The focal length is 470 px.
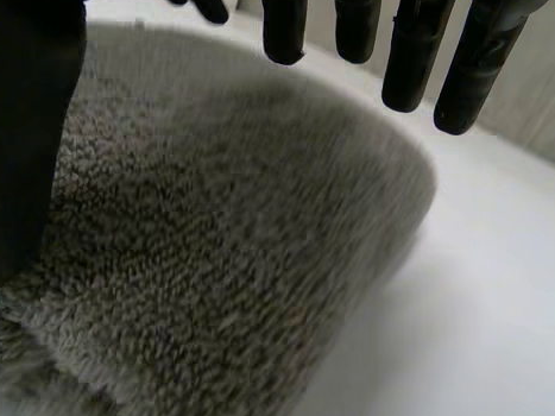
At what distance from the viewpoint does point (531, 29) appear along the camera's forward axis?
575mm

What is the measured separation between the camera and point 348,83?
0.648m

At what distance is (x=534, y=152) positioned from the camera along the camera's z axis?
590 mm

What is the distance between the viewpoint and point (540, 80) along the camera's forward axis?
0.577 meters

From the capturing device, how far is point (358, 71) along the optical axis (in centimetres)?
71.0

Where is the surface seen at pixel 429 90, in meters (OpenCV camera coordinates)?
(0.213, -0.164, 0.668)

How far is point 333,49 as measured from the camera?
2.522ft

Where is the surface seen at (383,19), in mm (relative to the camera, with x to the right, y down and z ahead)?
(156, -278, 704)

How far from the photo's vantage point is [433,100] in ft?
2.173

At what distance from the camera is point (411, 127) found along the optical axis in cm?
55.0

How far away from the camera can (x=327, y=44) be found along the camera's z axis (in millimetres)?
776
